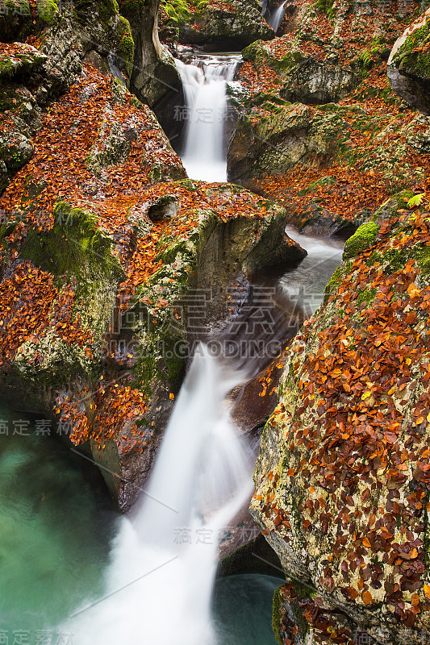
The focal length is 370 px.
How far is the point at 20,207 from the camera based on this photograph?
26.1ft

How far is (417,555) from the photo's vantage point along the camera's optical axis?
2.60 m

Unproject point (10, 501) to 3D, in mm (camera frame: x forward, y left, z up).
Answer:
(6039, 3302, -2892)

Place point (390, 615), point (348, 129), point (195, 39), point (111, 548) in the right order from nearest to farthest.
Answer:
point (390, 615)
point (111, 548)
point (348, 129)
point (195, 39)

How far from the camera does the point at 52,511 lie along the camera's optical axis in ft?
19.4

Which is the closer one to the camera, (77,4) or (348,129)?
(77,4)

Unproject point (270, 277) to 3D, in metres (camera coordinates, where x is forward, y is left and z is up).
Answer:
(8.17, -1.21, 0.98)

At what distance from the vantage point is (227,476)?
17.8ft

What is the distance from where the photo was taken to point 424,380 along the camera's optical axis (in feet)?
9.66

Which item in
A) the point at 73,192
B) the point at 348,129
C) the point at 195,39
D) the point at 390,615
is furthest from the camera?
the point at 195,39

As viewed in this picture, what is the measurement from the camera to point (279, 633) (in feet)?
11.9

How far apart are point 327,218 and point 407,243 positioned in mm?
7883

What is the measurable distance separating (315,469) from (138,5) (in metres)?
14.5

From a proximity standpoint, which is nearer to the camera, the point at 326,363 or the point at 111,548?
the point at 326,363

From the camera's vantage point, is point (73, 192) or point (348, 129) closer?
point (73, 192)

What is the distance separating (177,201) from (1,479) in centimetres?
603

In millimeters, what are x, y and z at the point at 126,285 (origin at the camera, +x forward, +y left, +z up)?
(6180, 1463, 619)

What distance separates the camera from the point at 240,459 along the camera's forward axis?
546 cm

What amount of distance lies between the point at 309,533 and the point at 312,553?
0.50 ft

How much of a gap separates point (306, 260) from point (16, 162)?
7.01 m

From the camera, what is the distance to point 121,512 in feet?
18.7

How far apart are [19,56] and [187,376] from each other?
333 inches

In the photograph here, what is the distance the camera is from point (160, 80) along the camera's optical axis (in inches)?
552
